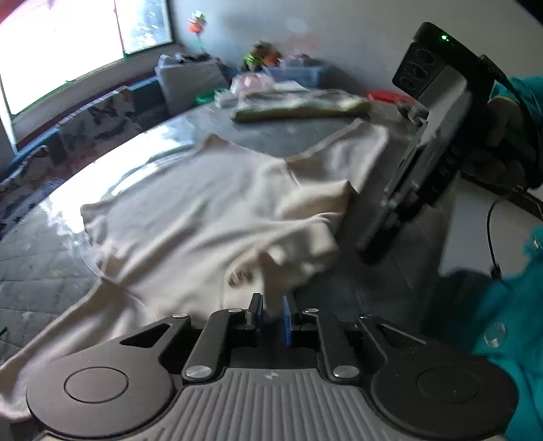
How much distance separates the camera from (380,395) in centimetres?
4.7

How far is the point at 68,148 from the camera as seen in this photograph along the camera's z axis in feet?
3.925

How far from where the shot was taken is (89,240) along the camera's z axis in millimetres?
280

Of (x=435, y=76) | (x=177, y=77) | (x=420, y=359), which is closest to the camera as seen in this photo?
(x=420, y=359)

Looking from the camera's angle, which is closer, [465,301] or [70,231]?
[465,301]

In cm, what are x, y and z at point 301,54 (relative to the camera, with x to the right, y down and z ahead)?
(20.9, -132.3, 145.3)

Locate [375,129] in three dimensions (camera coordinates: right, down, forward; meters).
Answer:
(0.188, -0.200, 0.405)

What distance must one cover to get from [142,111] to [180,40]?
4.538ft

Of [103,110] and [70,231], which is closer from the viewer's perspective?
[70,231]

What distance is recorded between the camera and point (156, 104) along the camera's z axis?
164.3cm

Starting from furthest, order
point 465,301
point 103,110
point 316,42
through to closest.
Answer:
point 316,42, point 103,110, point 465,301

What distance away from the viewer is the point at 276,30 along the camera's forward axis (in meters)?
1.526

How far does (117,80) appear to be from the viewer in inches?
69.58

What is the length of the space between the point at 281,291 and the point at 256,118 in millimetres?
433

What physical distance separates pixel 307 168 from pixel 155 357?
301mm

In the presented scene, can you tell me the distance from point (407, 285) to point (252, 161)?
27.7 centimetres

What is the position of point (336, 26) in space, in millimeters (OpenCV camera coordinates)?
(448, -1496, 1268)

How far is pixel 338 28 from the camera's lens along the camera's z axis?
1.270 metres

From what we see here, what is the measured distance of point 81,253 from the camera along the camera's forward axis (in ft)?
0.862

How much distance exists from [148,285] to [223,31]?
2563 mm

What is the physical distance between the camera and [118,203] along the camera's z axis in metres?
0.332

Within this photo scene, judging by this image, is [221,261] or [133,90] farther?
[133,90]

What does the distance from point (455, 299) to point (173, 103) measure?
2.073 meters
